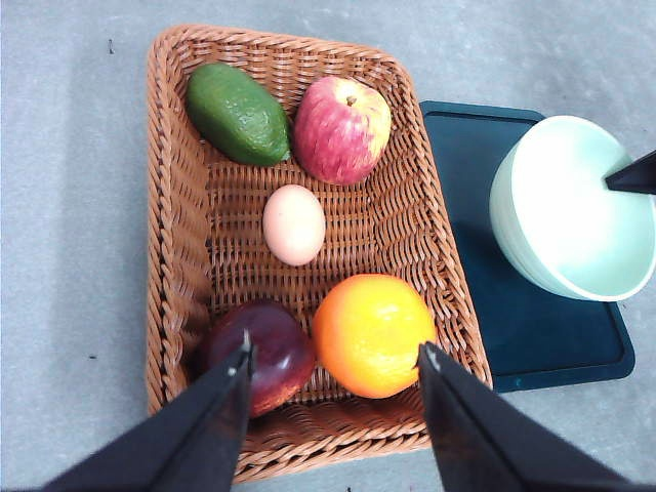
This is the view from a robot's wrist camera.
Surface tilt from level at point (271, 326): 8 degrees
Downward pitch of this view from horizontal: 62 degrees
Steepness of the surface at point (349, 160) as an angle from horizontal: 73 degrees
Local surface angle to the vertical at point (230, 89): 78 degrees
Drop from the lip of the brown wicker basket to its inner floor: 2 inches
